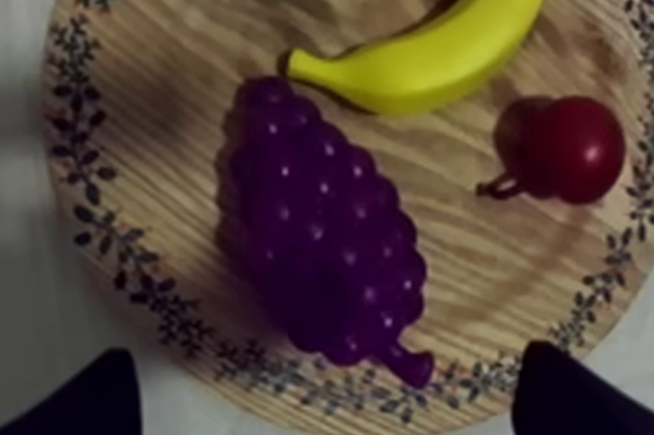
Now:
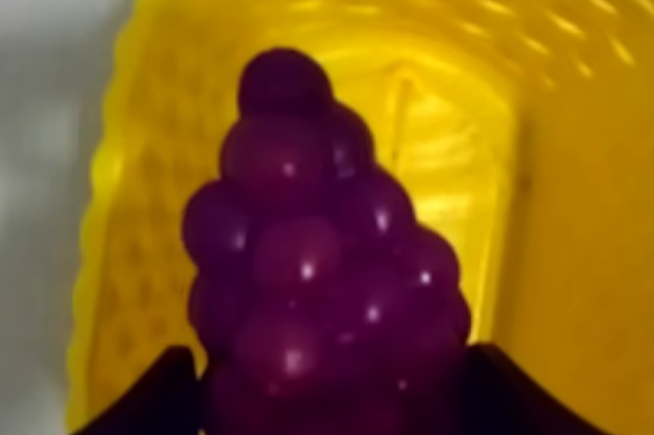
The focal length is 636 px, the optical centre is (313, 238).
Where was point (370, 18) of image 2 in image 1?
out of view
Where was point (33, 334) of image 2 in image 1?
out of view
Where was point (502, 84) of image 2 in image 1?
out of view
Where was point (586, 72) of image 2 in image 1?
out of view
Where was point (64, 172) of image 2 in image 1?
out of view
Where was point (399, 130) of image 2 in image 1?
out of view
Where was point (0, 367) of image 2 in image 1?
out of view
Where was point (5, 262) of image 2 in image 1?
out of view
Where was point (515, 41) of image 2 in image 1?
out of view
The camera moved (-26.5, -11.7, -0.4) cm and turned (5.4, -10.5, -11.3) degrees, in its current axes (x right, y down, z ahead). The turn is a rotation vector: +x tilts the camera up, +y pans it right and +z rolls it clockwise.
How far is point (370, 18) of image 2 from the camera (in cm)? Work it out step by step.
In image 1: out of view, so can't triangulate
Depth by eye ≈ 25.5 cm
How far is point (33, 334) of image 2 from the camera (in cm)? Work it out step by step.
In image 1: out of view, so can't triangulate
Depth by eye ≈ 28.3 cm
